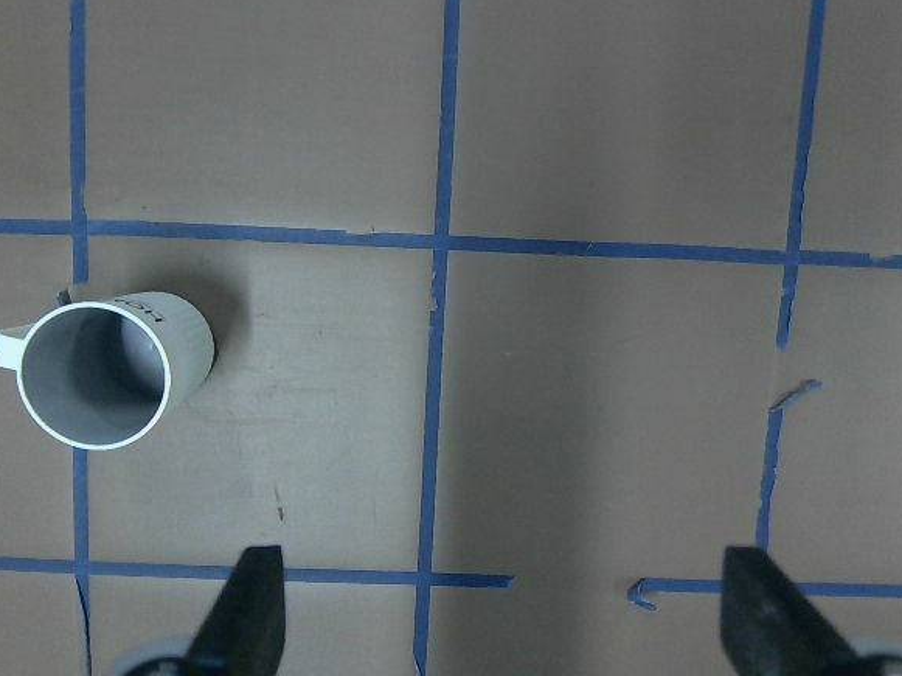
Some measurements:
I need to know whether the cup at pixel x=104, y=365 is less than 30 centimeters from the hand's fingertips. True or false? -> false
